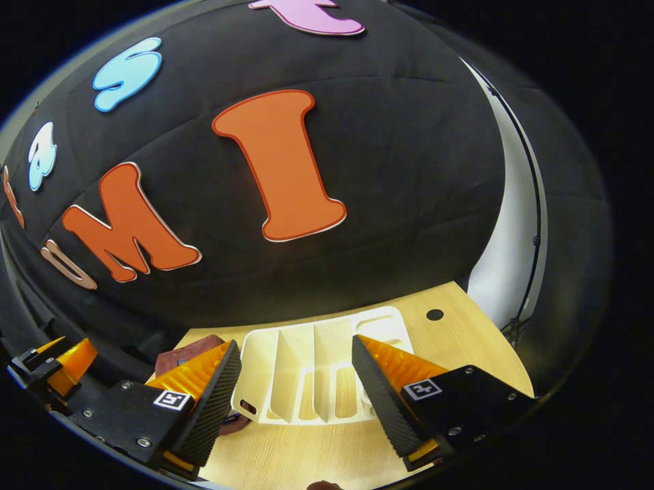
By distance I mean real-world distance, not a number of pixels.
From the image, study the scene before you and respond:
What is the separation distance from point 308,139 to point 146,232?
386 mm

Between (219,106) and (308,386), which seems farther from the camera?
(308,386)

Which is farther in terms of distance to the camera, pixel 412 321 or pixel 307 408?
pixel 412 321

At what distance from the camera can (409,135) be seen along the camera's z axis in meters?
0.314

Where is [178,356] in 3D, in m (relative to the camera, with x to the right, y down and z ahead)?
(-0.431, 0.389, 0.468)

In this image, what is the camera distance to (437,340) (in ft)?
1.479

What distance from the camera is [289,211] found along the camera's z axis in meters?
0.373

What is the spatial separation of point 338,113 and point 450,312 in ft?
1.949

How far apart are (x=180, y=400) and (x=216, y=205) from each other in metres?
0.357

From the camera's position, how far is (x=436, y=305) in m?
0.570

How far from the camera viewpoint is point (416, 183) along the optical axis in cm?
37.5

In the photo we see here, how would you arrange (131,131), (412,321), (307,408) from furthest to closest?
1. (412,321)
2. (307,408)
3. (131,131)

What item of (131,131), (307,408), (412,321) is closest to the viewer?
(131,131)

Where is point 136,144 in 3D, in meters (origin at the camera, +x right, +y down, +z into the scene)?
(-0.317, -0.209, 0.234)

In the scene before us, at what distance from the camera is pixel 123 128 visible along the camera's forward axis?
205 millimetres

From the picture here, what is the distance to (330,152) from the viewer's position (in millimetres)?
319

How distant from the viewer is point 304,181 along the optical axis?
1.121 feet

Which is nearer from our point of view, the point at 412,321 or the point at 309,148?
the point at 309,148

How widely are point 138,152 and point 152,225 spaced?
0.586ft

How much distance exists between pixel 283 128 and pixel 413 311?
1.965 feet

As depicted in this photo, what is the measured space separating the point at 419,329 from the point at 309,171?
1.655 ft

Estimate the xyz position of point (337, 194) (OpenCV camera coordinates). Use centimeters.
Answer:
(2.0, -9.7, 36.9)

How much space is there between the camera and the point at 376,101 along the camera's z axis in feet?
0.896
